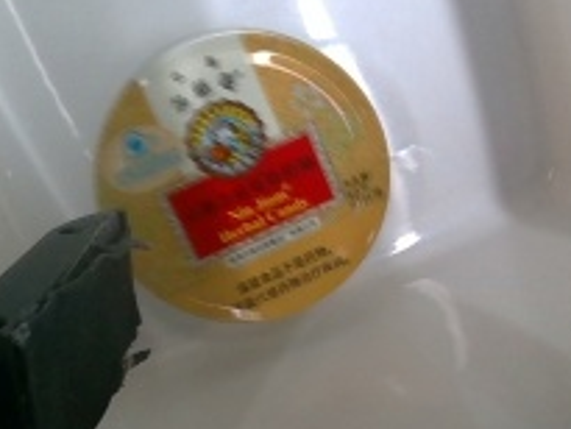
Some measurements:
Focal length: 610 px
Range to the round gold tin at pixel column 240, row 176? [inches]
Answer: 5.5in
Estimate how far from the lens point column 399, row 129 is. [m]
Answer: 0.171m
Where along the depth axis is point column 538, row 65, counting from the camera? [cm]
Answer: 17.2cm
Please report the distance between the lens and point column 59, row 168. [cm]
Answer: 16.0cm
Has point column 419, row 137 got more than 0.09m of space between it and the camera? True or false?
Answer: true
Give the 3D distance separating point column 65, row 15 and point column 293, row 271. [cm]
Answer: 8.5cm
